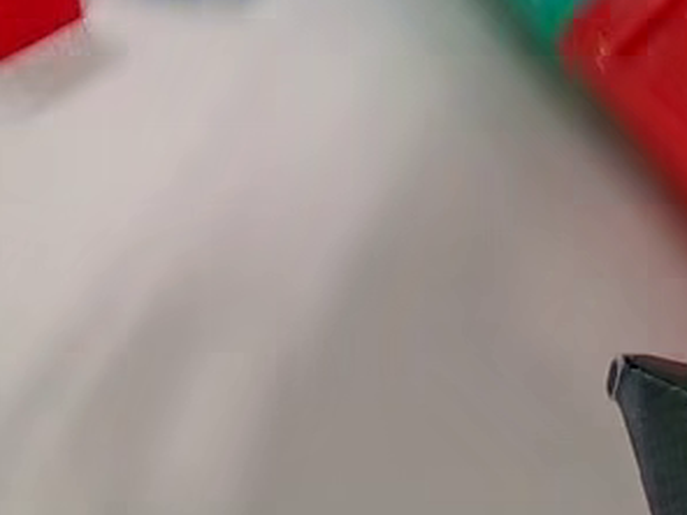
the spot at pixel (335, 228) distance from viewpoint ... 0.211 m
depth at the spot at pixel (56, 298) ... 0.193 m
foreground pick, the spot at pixel (131, 31) vs the spot at pixel (191, 314) ... The spot at pixel (191, 314)
nearest pick (the spot at pixel (597, 189), the spot at pixel (35, 323)) ... The spot at pixel (35, 323)
